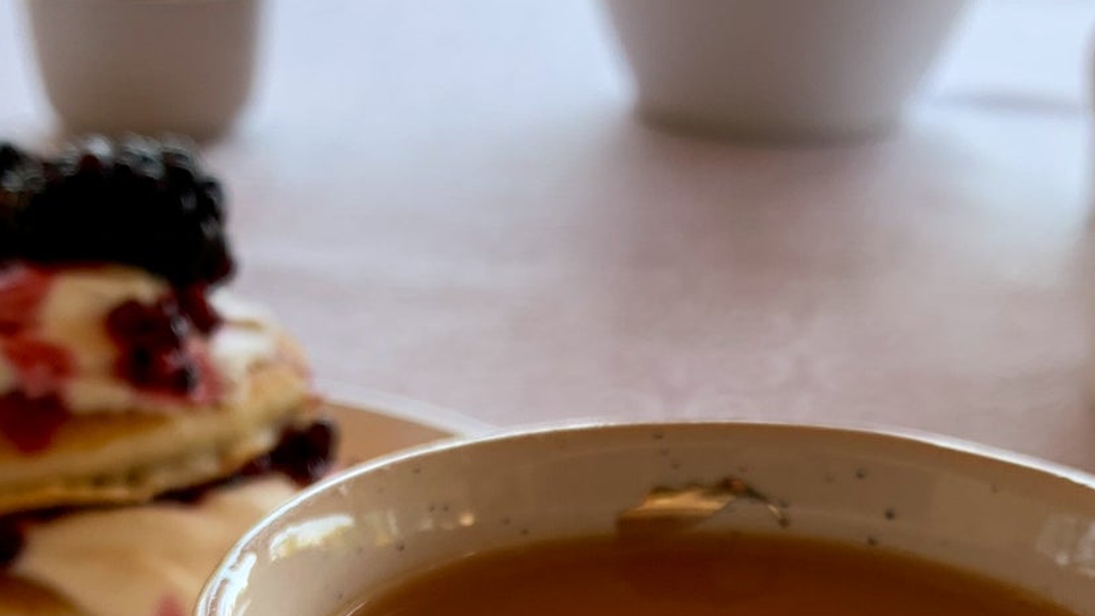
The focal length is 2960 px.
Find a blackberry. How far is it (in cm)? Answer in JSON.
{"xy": [121, 211], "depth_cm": 39.5}
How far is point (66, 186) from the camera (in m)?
0.397
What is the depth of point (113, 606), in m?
0.374
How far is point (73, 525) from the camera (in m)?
0.381
